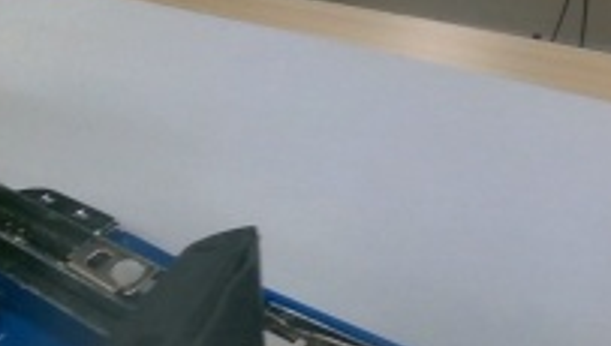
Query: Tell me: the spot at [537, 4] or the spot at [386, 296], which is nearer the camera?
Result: The spot at [386, 296].
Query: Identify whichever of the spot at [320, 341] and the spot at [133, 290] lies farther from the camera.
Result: The spot at [133, 290].
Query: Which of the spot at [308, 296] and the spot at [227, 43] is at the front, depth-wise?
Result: The spot at [308, 296].
